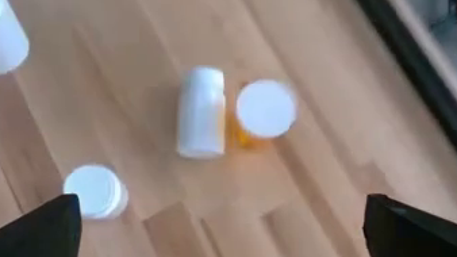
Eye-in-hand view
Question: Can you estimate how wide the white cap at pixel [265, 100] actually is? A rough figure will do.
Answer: 4cm

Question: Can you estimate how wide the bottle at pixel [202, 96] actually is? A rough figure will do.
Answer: 4cm

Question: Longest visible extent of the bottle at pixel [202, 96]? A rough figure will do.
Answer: 8cm

